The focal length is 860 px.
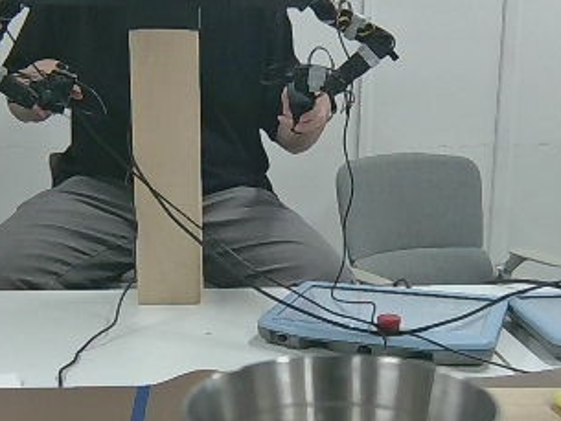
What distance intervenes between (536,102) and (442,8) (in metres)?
0.404

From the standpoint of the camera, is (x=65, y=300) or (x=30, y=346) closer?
(x=30, y=346)

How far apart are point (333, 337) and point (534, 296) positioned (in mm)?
338

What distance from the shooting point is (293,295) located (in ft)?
3.951

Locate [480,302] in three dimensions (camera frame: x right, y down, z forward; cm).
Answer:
(27.2, 12.5, 115.7)

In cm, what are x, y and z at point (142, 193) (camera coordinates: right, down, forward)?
(-19.8, -2.3, 122.8)

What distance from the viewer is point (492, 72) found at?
8.460 feet

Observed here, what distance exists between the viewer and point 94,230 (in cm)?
149.4

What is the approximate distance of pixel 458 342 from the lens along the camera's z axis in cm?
99.6

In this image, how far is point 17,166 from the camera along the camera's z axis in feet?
8.016

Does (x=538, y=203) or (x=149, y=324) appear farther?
(x=538, y=203)

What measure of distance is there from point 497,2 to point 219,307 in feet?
5.483

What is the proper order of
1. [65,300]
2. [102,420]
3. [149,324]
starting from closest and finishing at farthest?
1. [102,420]
2. [149,324]
3. [65,300]

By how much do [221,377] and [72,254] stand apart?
1.246 m

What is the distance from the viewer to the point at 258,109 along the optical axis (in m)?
1.675

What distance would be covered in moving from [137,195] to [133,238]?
321 millimetres

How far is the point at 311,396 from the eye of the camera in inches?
9.67

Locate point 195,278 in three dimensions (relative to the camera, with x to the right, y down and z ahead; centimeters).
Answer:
(-12.5, 10.0, 125.4)

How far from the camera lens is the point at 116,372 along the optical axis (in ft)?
3.195

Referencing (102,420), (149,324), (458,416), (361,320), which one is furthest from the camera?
(149,324)

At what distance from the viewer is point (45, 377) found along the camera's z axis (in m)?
0.951

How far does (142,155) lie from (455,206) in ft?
3.952

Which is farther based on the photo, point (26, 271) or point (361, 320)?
point (26, 271)
